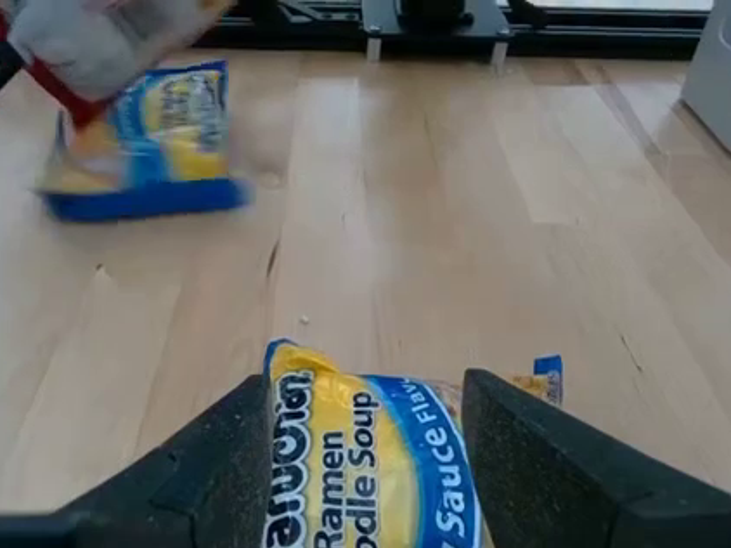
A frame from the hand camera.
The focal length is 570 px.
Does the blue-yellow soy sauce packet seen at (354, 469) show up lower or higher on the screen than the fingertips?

Lower.

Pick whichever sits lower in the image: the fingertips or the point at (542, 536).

The point at (542, 536).

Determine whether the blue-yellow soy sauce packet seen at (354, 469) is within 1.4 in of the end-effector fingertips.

No.

